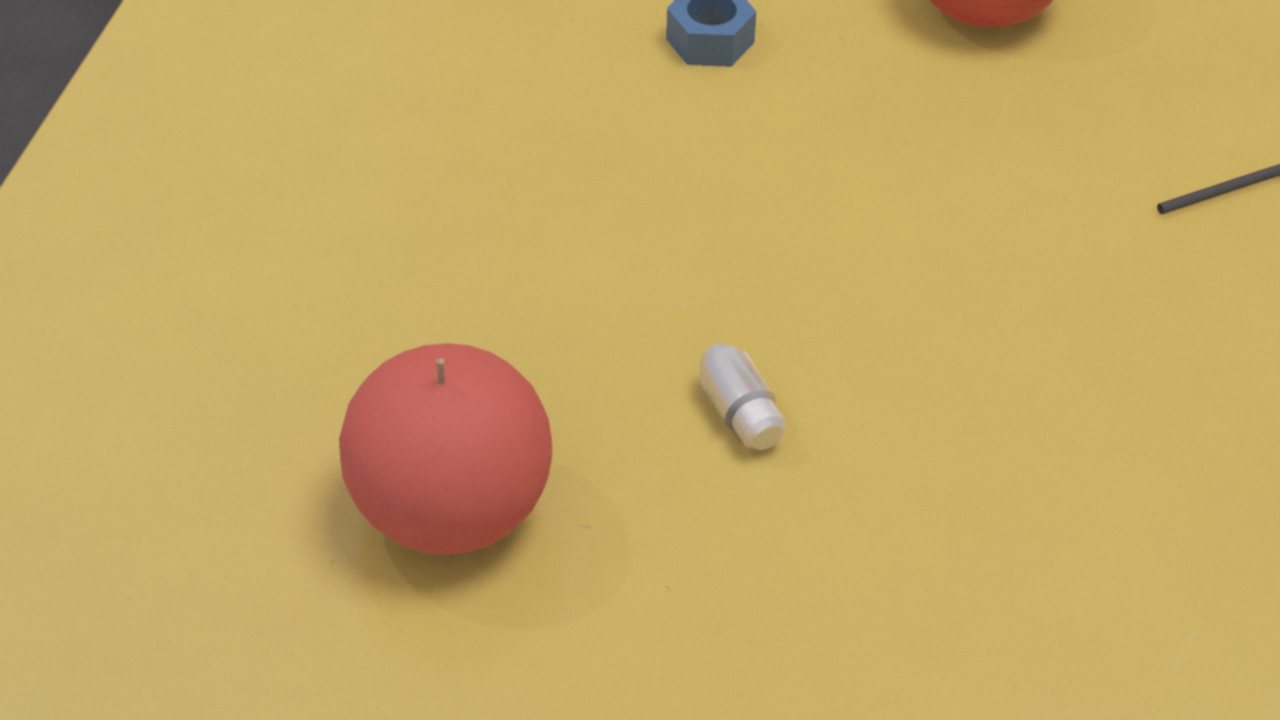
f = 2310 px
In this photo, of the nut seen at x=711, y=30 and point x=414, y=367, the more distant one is the nut seen at x=711, y=30.
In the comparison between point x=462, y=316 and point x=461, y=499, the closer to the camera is point x=461, y=499.
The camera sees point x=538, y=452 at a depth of 752 mm.
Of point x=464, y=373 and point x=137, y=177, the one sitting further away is point x=137, y=177.
